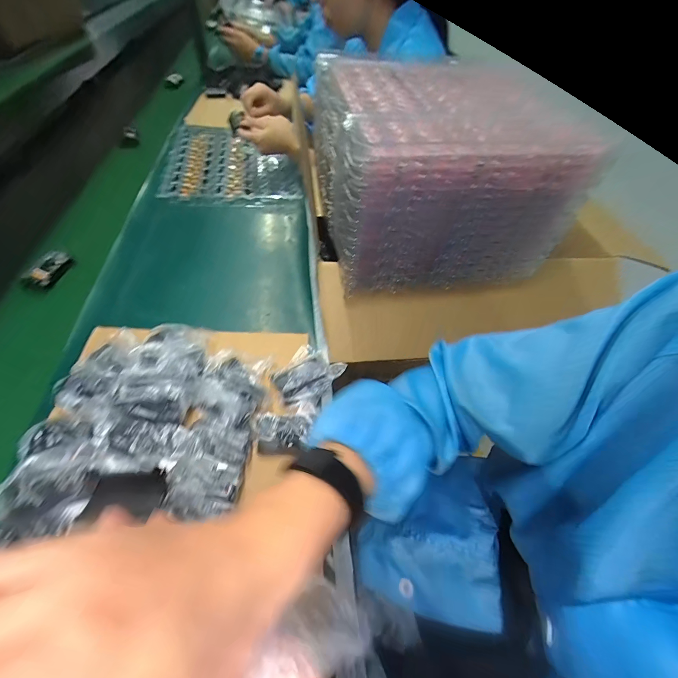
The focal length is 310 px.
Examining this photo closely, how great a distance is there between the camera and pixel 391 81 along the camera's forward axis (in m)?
0.454

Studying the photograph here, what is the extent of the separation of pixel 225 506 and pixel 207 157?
0.806m

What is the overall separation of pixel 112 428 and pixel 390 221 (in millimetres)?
393

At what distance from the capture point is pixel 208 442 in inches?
13.66

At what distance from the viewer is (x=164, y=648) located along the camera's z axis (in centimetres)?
11.6

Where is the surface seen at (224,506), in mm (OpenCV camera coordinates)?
(-116, 170, 315)

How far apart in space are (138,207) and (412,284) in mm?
550

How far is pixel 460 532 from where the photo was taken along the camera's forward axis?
39.6 centimetres

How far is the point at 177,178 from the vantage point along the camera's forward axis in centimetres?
69.8

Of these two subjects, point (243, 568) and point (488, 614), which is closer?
point (243, 568)

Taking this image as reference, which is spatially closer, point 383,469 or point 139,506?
point 383,469

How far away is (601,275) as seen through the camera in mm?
603

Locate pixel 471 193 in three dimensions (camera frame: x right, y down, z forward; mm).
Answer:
(152, -167, 356)

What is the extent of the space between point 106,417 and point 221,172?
24.56 inches

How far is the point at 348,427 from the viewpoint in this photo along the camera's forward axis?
242 mm

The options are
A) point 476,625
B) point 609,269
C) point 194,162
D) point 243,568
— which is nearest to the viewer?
point 243,568

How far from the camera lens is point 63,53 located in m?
1.322

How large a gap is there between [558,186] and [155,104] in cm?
126.2

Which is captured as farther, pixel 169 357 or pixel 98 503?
pixel 169 357

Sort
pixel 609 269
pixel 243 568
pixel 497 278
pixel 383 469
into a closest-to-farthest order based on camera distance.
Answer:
pixel 243 568 < pixel 383 469 < pixel 497 278 < pixel 609 269

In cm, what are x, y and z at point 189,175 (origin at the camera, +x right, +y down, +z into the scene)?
(-34.5, -37.7, 71.6)

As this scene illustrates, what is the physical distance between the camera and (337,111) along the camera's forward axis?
0.381 m

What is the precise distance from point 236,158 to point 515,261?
69.8 cm
